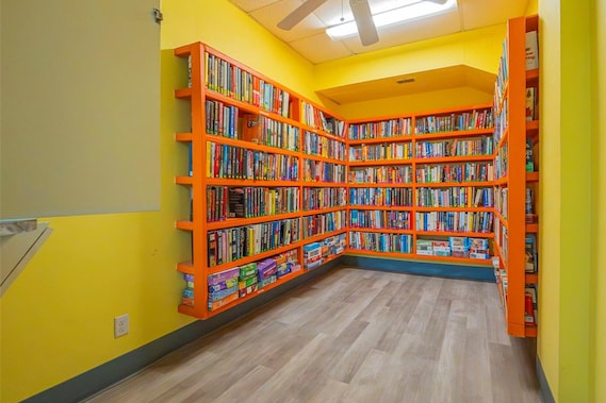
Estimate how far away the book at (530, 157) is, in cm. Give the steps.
Edges: (530, 139), (530, 172)
True size ≈ 19.5 cm
Apparent size = 172 - 139 = 33 px
Focal length ≈ 270 px
Distance from the camera = focal length * true size / apparent size = 270 * 19.5 / 33 = 159.5 cm
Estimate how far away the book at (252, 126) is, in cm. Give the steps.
Edges: (251, 114), (251, 142)
True size ≈ 24.3 cm
Apparent size = 142 - 114 = 28 px
Distance from the camera = focal length * true size / apparent size = 270 * 24.3 / 28 = 234.3 cm
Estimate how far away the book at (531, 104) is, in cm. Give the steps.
Edges: (531, 87), (531, 121)
True size ≈ 19.5 cm
Apparent size = 121 - 87 = 34 px
Distance from the camera = focal length * true size / apparent size = 270 * 19.5 / 34 = 154.9 cm
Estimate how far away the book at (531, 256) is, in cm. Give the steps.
Edges: (531, 234), (531, 273)
True size ≈ 22.6 cm
Apparent size = 273 - 234 = 39 px
Distance from the camera = focal length * true size / apparent size = 270 * 22.6 / 39 = 156.5 cm
